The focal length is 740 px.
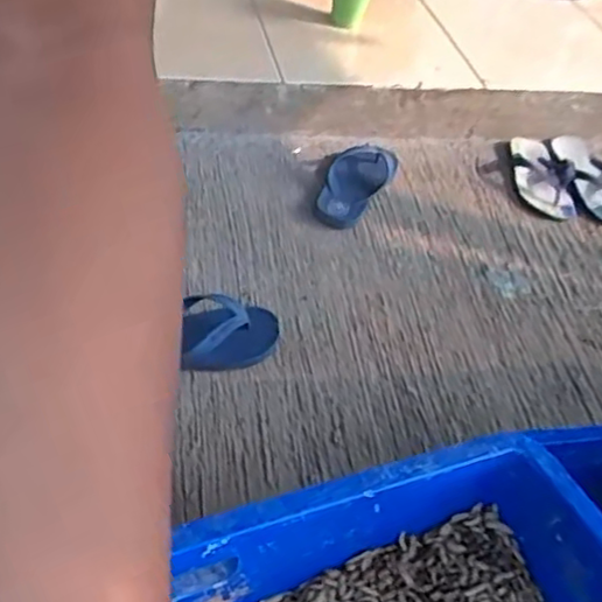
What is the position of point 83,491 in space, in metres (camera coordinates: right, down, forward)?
(-0.054, 0.048, 0.179)

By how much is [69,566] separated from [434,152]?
4.417ft

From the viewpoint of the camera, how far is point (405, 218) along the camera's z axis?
1312 mm

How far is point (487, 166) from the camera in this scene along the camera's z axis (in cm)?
148.8

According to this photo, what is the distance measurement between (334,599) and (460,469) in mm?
121

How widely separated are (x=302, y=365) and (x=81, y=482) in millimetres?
858

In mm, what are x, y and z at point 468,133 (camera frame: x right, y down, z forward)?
(320, -324, 1492)

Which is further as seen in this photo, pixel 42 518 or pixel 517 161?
pixel 517 161

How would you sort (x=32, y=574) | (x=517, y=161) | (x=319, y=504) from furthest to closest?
(x=517, y=161)
(x=319, y=504)
(x=32, y=574)

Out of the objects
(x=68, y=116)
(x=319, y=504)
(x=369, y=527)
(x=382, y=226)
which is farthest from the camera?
(x=382, y=226)

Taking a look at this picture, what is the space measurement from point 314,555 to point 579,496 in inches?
6.84

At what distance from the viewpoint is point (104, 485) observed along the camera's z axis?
0.594 ft

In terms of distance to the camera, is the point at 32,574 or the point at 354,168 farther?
the point at 354,168

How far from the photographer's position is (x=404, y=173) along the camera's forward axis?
1403 millimetres

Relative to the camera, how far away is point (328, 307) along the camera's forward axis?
112.2 centimetres

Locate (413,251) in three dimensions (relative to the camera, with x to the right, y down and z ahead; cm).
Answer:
(18.1, -8.0, 124.6)

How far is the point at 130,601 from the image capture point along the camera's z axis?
0.563 feet

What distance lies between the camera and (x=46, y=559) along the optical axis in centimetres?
17.4

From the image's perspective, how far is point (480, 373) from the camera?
3.552ft

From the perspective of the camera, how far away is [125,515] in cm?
18.0

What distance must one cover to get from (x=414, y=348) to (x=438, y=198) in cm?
38.1

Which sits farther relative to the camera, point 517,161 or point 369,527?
point 517,161

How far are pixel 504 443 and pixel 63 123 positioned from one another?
15.67 inches
